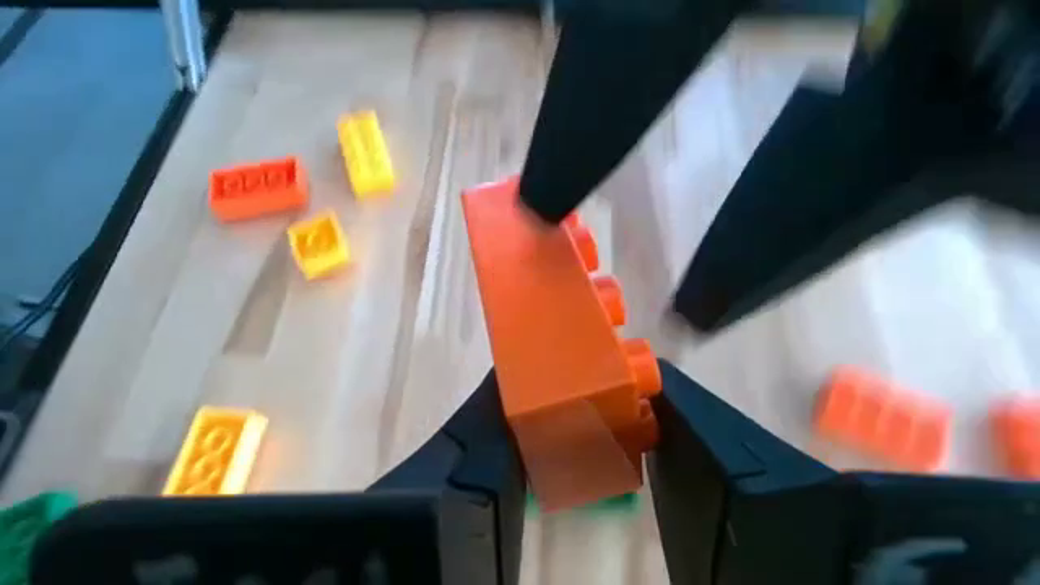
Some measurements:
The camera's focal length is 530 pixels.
[request] Distance from camera: which is greater, the orange block at (254, 189) or the green block at (26, 519)?
[reply] orange block
[request] Let's figure out how wide the orange block at (254, 189) is. Give it in centimeters. Leave out the unit.
[reply] 3.7
[request] Report the depth value at the yellow-orange block at (225, 433). Give it in centimeters. Leave out the unit.
[reply] 29.9
